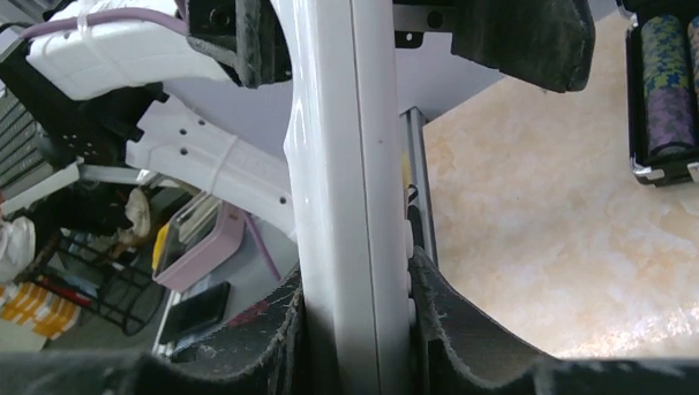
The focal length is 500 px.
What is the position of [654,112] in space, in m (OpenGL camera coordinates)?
(0.279, 0.078, -0.434)

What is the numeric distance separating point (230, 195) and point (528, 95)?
39.8 centimetres

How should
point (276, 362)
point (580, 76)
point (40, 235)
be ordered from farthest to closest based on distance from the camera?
1. point (40, 235)
2. point (580, 76)
3. point (276, 362)

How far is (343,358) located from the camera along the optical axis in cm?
9.2

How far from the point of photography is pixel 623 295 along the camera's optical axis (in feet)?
1.348

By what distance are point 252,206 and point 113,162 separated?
127 millimetres

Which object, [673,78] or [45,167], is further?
[45,167]

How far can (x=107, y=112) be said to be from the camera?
43.5 cm

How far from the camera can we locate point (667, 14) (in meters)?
0.493

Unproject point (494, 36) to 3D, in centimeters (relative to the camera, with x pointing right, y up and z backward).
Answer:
(3.8, 4.3, -12.9)

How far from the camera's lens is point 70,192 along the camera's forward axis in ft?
9.270

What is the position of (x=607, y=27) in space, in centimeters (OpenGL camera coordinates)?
(32.5, 21.5, -60.1)

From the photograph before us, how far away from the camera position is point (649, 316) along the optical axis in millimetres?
387

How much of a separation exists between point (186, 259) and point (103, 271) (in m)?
2.836

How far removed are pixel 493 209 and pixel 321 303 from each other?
502 millimetres

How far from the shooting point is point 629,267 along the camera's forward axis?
0.420 m

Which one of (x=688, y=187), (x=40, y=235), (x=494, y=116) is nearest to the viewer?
(x=688, y=187)

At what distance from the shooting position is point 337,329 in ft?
0.302

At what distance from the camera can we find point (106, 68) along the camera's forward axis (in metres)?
0.369

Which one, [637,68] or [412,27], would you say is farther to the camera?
[637,68]

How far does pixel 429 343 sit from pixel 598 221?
0.444 m

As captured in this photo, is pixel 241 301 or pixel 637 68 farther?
pixel 241 301

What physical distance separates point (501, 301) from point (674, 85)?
0.260 meters
